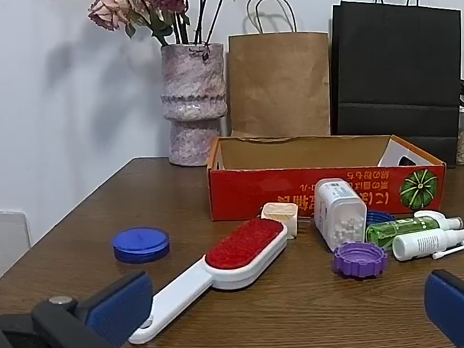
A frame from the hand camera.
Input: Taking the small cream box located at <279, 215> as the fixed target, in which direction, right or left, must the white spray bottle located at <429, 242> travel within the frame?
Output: left
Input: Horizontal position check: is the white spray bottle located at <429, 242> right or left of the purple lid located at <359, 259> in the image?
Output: right
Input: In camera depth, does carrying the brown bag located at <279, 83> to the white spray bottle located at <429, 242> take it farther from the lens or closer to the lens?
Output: closer
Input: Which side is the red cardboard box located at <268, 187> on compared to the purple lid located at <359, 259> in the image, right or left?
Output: left
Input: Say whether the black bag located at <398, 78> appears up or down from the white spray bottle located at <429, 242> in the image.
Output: up
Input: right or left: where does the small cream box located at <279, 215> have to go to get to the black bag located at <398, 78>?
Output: right
